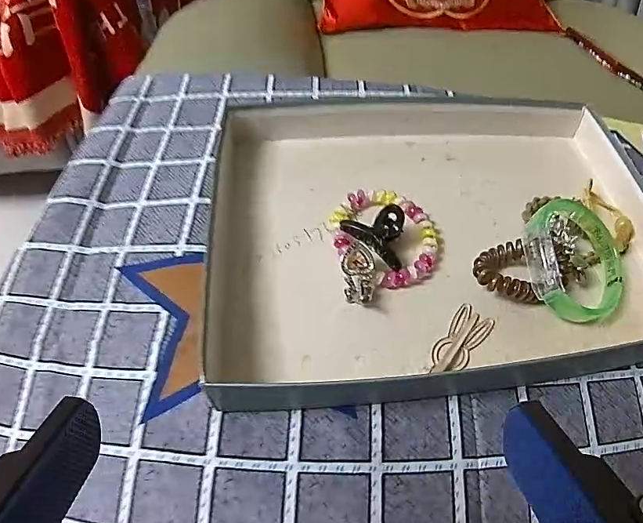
Prompt: Please report the distance between the lens and the point at (240,252). Measure in mm. No need to be exact. Format: JSON
Response: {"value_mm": 286}

Prompt: What's the camera-distance offset of the point at (276,63) beyond the point at (33,514) in mm? No need to be exact. Format: JSON
Response: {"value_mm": 484}

Prompt: Does the point at (141,231) or the point at (535,433) sit farther from the camera? Format: JSON
Response: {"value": "point at (141,231)"}

Prompt: what depth is the point at (560,441) at
Measure in mm. No need to be exact. Format: JSON
Response: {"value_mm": 87}

